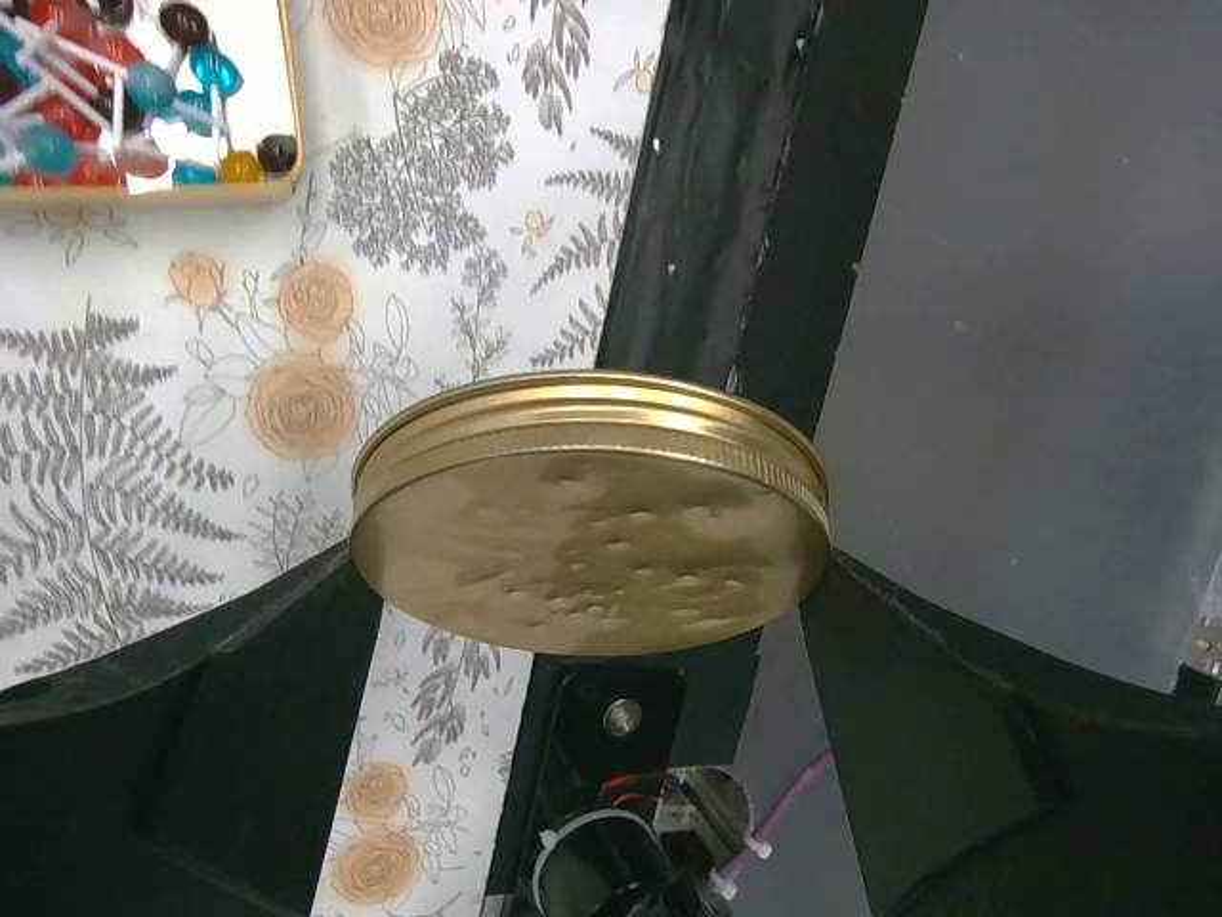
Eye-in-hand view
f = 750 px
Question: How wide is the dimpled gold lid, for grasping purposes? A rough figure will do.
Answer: My estimate is 7 cm.

